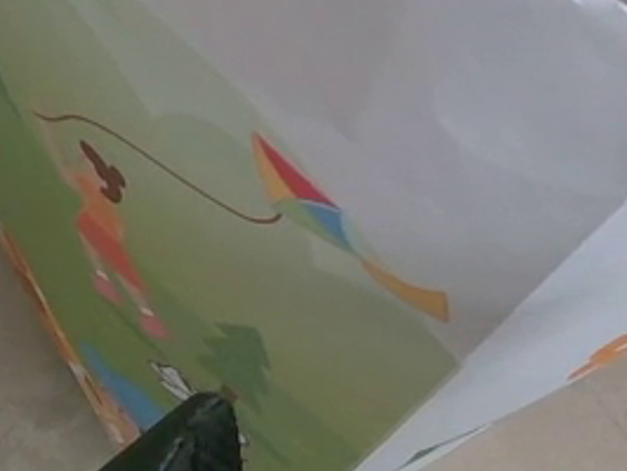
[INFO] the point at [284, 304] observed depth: 14.6 centimeters
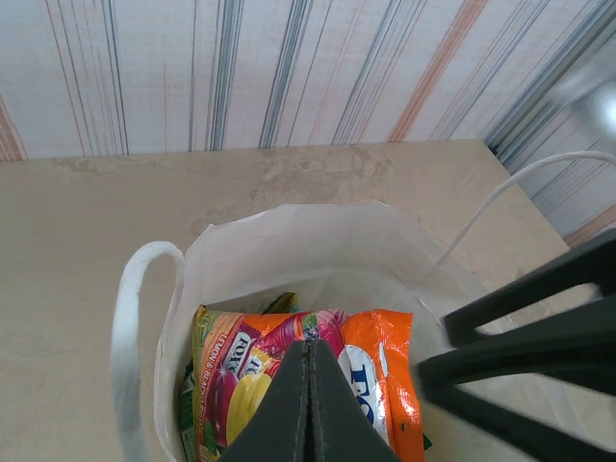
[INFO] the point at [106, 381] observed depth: 36.7 centimeters
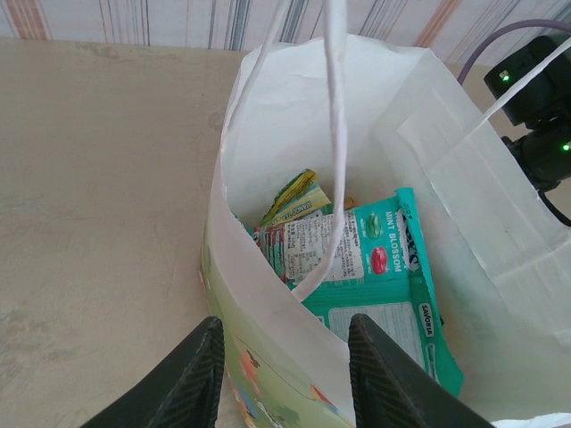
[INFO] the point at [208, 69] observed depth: 51.1 centimeters
